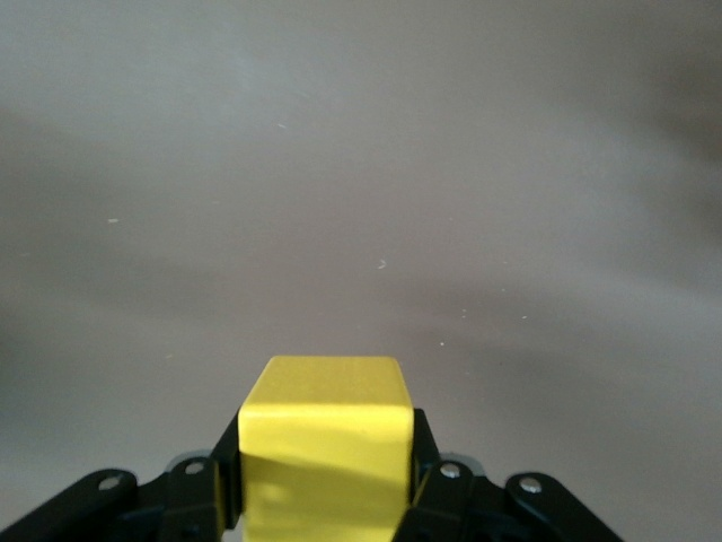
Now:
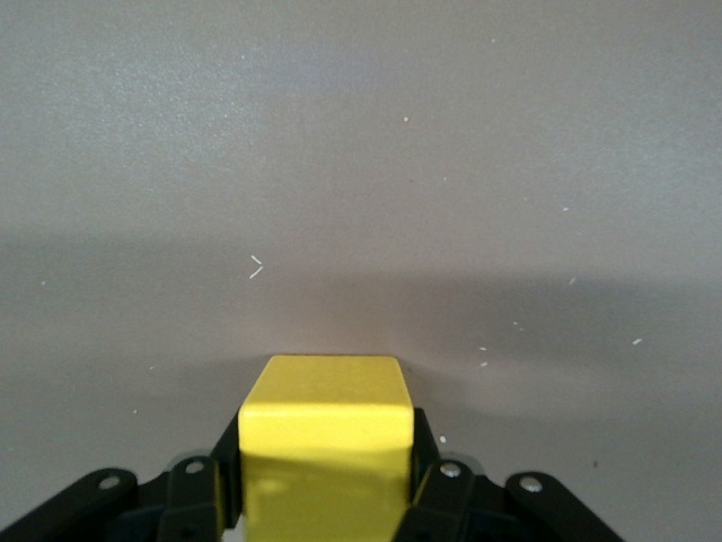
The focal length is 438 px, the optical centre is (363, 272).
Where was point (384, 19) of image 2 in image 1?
[450, 176]
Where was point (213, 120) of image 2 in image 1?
[378, 202]
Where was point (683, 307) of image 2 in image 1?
[546, 302]
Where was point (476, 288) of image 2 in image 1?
[467, 282]
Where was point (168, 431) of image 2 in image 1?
[332, 320]
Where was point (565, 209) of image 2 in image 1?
[506, 258]
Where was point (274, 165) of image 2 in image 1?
[398, 222]
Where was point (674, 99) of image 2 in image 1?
[553, 224]
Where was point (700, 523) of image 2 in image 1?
[539, 390]
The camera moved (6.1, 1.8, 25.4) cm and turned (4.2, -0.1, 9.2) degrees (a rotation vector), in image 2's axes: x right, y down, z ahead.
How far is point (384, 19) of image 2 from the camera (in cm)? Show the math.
In image 1: (450, 176)
Lens distortion: small
Without the rotation = (450, 176) rotated by (-4.2, 0.1, -9.2) degrees = (436, 197)
Parallax in y = 197 - 19 = 178 px
Pixels from centre = 197 - 272 = -75 px
Depth = (focal length × move down - pixels from centre × move ahead) / parallax = (438 × 1.8 - (-75) × 25.4) / 178 = (788.4 - (-1905)) / 178 = 2693.4 / 178 = 15.1 cm
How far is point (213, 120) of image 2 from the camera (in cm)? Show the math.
In image 1: (378, 202)
Lens distortion: small
Without the rotation = (378, 202) rotated by (-4.2, 0.1, -9.2) degrees = (370, 233)
Parallax in x = 370 - 213 = 157 px
Pixels from centre = 370 - 363 = 7 px
Depth = (focal length × move right - pixels from centre × move ahead) / parallax = (438 × 6.1 - 7 × 25.4) / 157 = (2671.8 - 177.8) / 157 = 2494 / 157 = 15.9 cm
